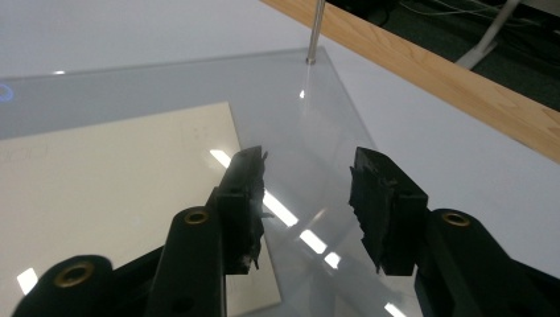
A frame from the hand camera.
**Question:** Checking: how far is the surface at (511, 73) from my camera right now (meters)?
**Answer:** 1.322

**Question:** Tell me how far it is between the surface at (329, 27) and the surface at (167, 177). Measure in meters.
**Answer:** 0.241

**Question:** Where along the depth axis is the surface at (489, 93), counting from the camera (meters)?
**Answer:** 0.257

